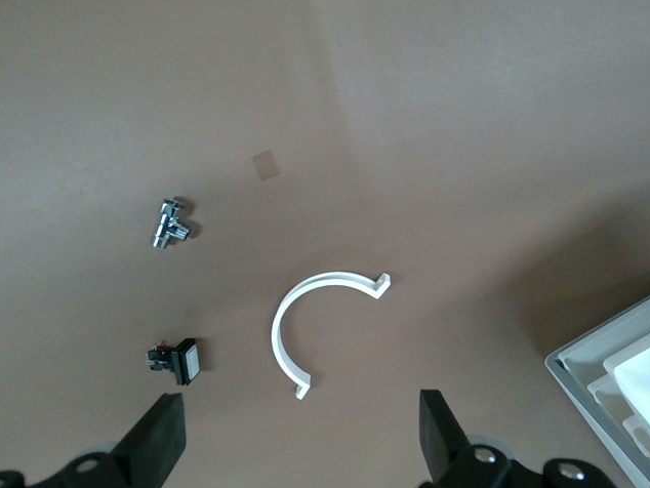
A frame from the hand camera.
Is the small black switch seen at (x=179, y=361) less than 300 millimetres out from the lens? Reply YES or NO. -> NO
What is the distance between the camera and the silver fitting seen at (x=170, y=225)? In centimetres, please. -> 45.7 centimetres
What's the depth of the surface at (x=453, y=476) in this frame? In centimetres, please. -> 9.5 centimetres
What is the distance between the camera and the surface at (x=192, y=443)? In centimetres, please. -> 55.9 centimetres
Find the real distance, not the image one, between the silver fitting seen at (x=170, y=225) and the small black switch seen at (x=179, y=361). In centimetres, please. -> 16.9 centimetres
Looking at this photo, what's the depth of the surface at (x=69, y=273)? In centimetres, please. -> 49.1 centimetres
